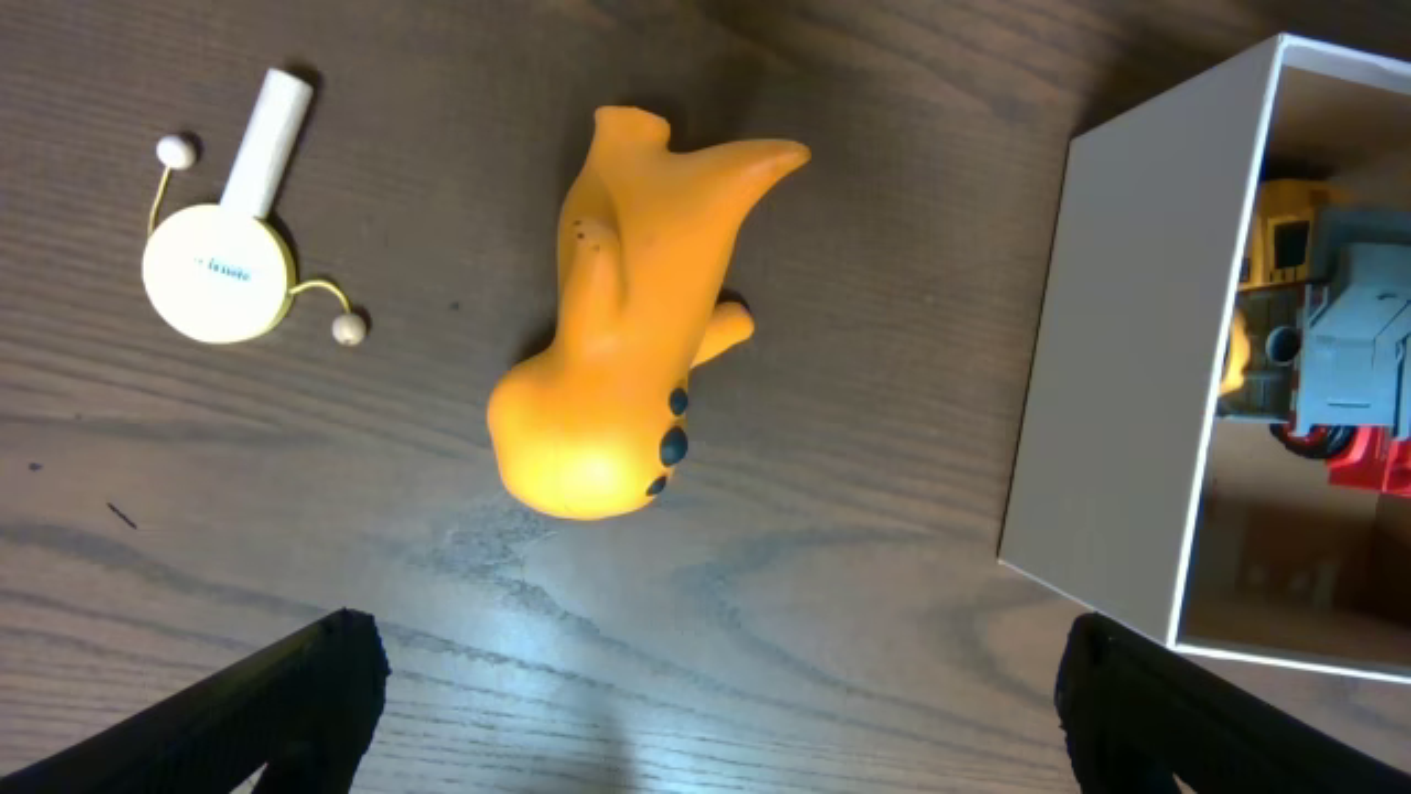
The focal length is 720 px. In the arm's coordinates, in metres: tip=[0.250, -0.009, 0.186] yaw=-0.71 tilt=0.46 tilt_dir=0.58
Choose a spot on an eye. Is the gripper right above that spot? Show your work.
Eye: pixel (673, 442)
Where the gripper would land: (647, 494)
Gap right in the picture ≈ 0.008 m
Gap up in the picture ≈ 0.018 m
Picture right, in the arm's axes = (cos(yaw), sin(yaw)) = (cos(-0.71), sin(-0.71)) = (0.758, -0.652)
Picture up, in the arm's axes = (-sin(yaw), cos(yaw)) = (0.652, 0.758)
Move = gap right × picture right + gap up × picture up = 0.008 × (0.758, -0.652) + 0.018 × (0.652, 0.758) = (0.018, 0.008) m
New position = tip + move = (0.250, -0.009) + (0.018, 0.008) = (0.268, -0.001) m
Distance to move = √(0.018² + 0.008²) = 0.01970 m
Lined up (within 0.02 m)? 0.01970 < 0.02, so yes
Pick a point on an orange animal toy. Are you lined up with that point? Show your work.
Orange animal toy: pixel (589, 400)
Where the gripper would land: (647, 494)
Gap right in the picture ≈ -0.019 m
Gap up in the picture ≈ 0.031 m
Picture right, in the arm's axes = (cos(yaw), sin(yaw)) = (cos(-0.71), sin(-0.71)) = (0.758, -0.652)
Picture up, in the arm's axes = (-sin(yaw), cos(yaw)) = (0.652, 0.758)
Move = gap right × picture right + gap up × picture up = -0.019 × (0.758, -0.652) + 0.031 × (0.652, 0.758) = (0.006, 0.036) m
New position = tip + move = (0.250, -0.009) + (0.006, 0.036) = (0.256, 0.027) m
Distance to move = √(0.006² + 0.036²) = 0.036 m
Lined up (within 0.02 m)? 0.036 ≥ 0.02, so no
